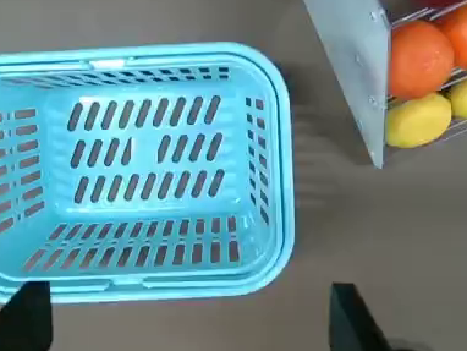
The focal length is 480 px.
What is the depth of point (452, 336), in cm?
63.4
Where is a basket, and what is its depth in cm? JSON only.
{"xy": [122, 173], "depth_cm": 61.0}
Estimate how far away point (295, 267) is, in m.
0.625
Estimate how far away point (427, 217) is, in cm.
61.7
